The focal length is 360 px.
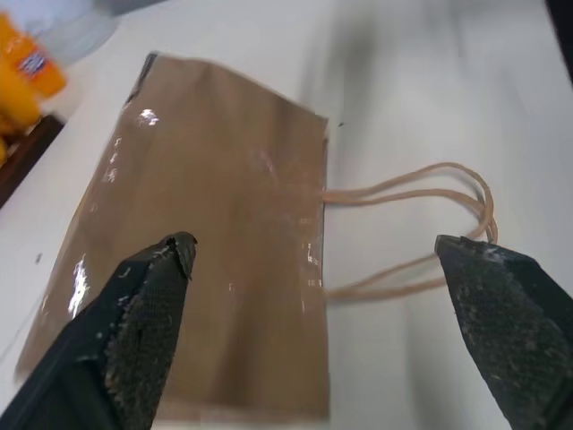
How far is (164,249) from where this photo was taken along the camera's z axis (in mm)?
85

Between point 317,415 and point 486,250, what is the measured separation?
126 mm

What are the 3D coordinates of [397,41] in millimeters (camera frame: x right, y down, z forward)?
(100, -160, 316)

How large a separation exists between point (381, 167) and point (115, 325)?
0.699 ft

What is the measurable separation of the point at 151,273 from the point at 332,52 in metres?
0.33

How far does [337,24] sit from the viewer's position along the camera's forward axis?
368 millimetres

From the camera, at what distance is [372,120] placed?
272 millimetres

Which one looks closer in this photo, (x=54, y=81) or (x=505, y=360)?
(x=505, y=360)

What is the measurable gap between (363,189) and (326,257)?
5.5 cm

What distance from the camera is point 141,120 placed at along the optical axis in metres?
0.19

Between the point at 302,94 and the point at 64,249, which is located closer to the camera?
the point at 64,249

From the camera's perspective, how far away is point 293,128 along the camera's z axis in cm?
25.2

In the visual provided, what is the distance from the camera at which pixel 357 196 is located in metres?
0.24

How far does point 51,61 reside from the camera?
528 mm

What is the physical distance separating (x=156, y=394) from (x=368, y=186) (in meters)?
0.19

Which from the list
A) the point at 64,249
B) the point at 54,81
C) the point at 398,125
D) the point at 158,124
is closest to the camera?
the point at 64,249

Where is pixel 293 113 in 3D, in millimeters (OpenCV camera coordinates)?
(5, -77, 258)

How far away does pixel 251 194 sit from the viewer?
0.698 ft

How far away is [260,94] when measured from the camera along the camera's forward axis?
244 millimetres

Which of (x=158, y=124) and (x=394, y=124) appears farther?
(x=394, y=124)

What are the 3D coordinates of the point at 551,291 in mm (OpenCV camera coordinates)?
(50, 14, 66)

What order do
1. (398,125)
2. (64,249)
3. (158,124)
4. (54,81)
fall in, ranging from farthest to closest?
1. (54,81)
2. (398,125)
3. (158,124)
4. (64,249)
